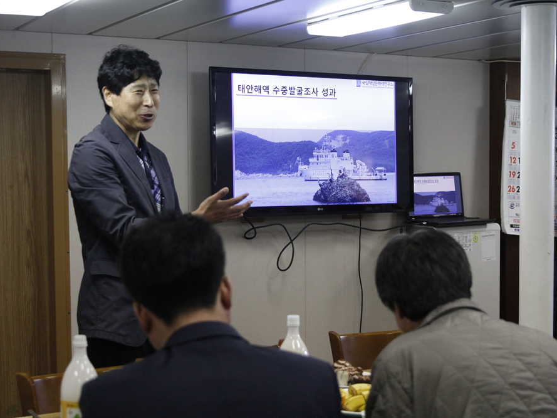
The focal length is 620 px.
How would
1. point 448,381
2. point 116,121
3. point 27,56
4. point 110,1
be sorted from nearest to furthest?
point 448,381 → point 116,121 → point 110,1 → point 27,56

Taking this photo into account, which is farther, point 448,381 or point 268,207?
point 268,207

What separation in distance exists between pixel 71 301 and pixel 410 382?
2.95 metres

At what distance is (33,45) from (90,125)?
0.54 m

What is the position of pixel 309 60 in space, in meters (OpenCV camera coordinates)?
(0.21, -1.01, 4.25)

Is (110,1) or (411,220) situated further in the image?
(411,220)

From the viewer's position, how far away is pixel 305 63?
13.9 feet

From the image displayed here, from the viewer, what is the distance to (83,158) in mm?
2090

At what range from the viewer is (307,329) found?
4325mm

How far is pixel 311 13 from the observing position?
10.7 ft

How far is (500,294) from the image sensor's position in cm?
478

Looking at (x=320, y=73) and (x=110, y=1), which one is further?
(x=320, y=73)

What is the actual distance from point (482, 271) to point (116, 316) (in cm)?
311

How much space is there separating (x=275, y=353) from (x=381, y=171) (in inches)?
136

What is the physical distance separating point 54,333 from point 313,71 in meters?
2.37

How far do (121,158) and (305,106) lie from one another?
7.09ft

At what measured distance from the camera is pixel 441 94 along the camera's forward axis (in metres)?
4.66

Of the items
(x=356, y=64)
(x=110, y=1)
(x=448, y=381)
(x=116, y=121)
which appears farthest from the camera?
(x=356, y=64)

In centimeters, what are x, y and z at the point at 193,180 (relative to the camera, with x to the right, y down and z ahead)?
(-54, -19, 402)

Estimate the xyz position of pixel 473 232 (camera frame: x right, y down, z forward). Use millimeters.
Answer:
(1391, 165, 4410)

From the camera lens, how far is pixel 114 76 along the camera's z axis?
2.25 meters

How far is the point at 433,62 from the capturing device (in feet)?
15.2

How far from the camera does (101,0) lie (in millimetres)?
2980
